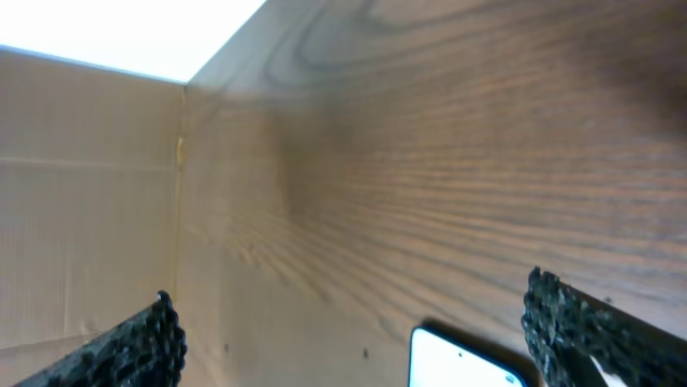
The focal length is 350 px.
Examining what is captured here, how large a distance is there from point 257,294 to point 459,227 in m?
0.318

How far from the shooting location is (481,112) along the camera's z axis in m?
0.195

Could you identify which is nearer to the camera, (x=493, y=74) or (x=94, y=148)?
(x=493, y=74)

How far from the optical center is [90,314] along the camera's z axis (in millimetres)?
789

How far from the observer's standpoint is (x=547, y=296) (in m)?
0.086

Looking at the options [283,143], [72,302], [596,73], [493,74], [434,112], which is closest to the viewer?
[596,73]

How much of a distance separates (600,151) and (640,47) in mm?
42

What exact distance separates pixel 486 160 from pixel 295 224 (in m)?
0.223

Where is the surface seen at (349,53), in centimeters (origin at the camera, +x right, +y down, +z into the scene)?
(0.8, -12.0, 30.0)

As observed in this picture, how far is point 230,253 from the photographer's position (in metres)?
0.536

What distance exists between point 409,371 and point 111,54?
0.800m

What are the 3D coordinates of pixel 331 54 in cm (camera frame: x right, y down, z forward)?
(-0.9, -12.8, 32.4)

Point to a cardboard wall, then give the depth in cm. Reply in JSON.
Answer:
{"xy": [86, 194], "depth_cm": 77.1}

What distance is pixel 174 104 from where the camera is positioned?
858 mm

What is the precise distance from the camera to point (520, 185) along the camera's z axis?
17.6cm

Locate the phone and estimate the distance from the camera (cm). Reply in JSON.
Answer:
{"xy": [462, 363], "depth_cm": 19.3}

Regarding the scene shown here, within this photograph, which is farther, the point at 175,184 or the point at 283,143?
the point at 175,184

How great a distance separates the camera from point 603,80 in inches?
5.83

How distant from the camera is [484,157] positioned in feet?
0.631
